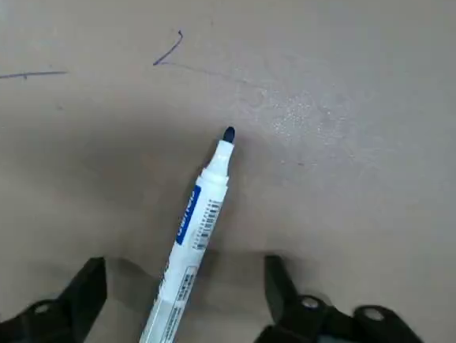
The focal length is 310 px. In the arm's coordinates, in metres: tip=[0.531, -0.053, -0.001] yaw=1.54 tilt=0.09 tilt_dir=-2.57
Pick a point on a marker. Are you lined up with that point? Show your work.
Marker: at (196, 228)
Spot straight below the gripper: (187, 261)
Gap right in the picture ~ 0.005 m
Gap up in the picture ~ 0.021 m
Picture right, in the arm's axes = (cos(yaw), sin(yaw)) = (cos(1.54), sin(1.54)) = (0.031, 1.000)
Picture up, in the arm's axes = (-sin(yaw), cos(yaw)) = (-1.000, 0.031)
Move = gap right * picture right + gap up * picture up = 0.005 * (0.031, 1.000) + 0.021 * (-1.000, 0.031) = (-0.021, 0.006) m
Target = tip + move = (0.531, -0.053) + (-0.021, 0.006) = (0.510, -0.047) m
Distance to move = sqrt((-0.021)**2 + 0.006**2) = 0.022 m
Lined up (within 0.02 m)? 0.022 >= 0.02, so no
